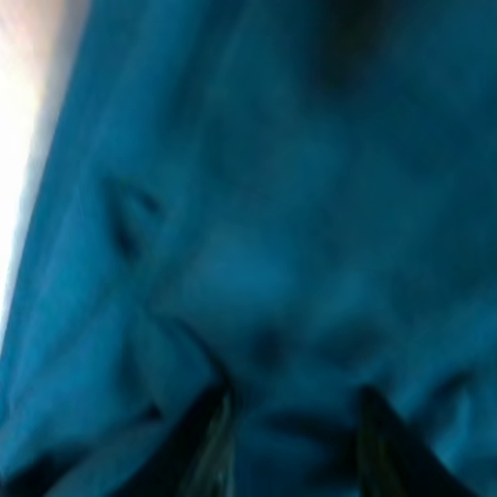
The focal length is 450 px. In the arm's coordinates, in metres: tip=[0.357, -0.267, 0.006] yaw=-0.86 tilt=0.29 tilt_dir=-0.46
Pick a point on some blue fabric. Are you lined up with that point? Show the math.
Blue fabric: at (391, 195)
Spot straight below the gripper: (281, 375)
Error right in the picture ≈ 0.026 m
Error up in the picture ≈ 0.042 m
Picture right, in the arm's axes = (cos(yaw), sin(yaw)) = (cos(-0.86), sin(-0.86)) = (0.652, -0.758)
Picture up, in the arm's axes = (-sin(yaw), cos(yaw)) = (0.758, 0.652)
Move = error right × picture right + error up × picture up = 0.026 × (0.652, -0.758) + 0.042 × (0.758, 0.652) = (0.049, 0.008) m
Target = tip + move = (0.357, -0.267) + (0.049, 0.008) = (0.406, -0.259) m
Length of the move = √(0.049² + 0.008²) = 0.050 m
Lined up (within 0.02 m)? 0.050 ≥ 0.02, so no
